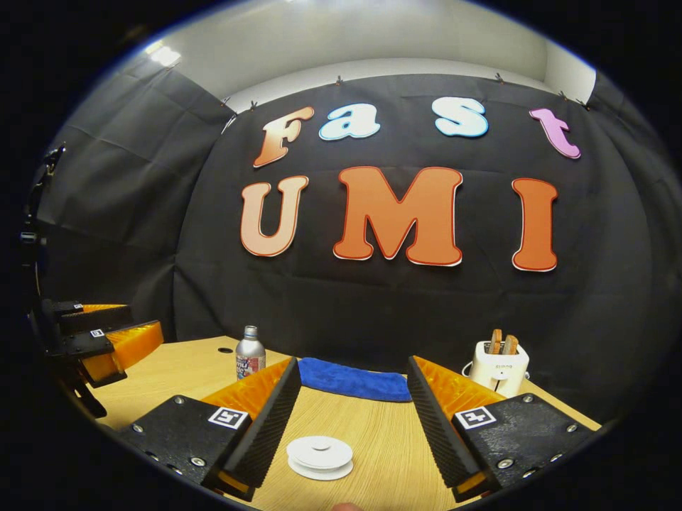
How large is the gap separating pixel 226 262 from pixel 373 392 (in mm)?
740

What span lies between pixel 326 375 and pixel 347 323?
0.18m

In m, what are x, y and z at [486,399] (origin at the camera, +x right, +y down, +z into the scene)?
(0.069, 0.079, 0.071)

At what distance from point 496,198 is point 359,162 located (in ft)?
1.43

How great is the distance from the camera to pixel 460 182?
53.5cm

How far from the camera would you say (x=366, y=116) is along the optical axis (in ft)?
2.30

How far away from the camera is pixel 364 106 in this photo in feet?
2.34

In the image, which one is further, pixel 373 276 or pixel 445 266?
pixel 373 276

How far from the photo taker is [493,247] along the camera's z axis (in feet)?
1.60

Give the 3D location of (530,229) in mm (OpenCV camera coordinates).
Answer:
(495, -83, 439)

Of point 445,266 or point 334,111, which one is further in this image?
point 334,111

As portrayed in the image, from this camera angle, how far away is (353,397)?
1.447 feet

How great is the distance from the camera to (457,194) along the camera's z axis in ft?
1.76

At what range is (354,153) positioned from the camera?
685mm

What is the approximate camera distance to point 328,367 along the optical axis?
23.14 inches

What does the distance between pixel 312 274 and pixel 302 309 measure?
129 millimetres

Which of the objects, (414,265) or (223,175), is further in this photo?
(223,175)

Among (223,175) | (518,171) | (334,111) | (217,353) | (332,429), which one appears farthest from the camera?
(223,175)

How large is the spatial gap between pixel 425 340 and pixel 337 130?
0.85m

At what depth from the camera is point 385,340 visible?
0.58 metres

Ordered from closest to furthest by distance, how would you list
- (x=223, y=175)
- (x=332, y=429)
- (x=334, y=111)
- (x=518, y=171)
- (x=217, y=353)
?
(x=332, y=429) → (x=518, y=171) → (x=217, y=353) → (x=334, y=111) → (x=223, y=175)

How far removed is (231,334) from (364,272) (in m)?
0.62

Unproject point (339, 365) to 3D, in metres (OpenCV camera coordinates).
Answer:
(-0.007, 0.372, 0.602)
